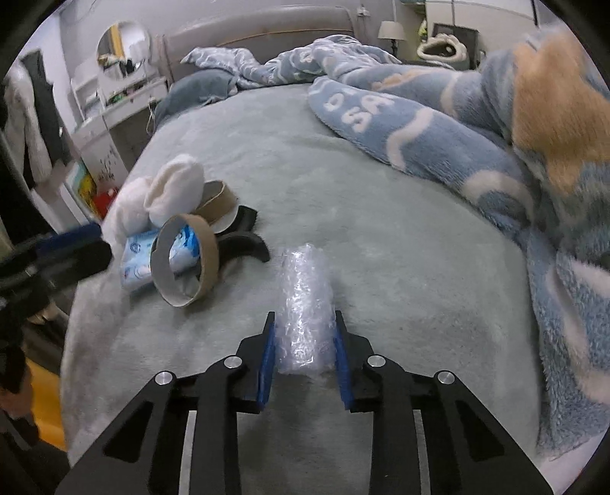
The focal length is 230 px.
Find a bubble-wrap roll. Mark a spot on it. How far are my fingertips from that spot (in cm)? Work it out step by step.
Where the fingertips would meet: pixel (306, 320), depth ≈ 12.9 cm
Bubble-wrap roll: pixel (305, 315), depth ≈ 9.7 cm
Ahead = object depth - fingertip depth = 9.7 - 12.9 = -3.2 cm
Right of the fingertips ≈ -0.1 cm
Down from the fingertips ≈ -1.2 cm
Distance = √(ahead² + right² + down²) = √((-3.2)² + (-0.1)² + (-1.2)²) = 3.4 cm
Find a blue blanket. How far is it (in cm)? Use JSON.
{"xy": [456, 141], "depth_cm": 15.4}
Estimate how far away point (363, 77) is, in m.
0.290
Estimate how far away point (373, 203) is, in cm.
18.2
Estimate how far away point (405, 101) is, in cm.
20.0
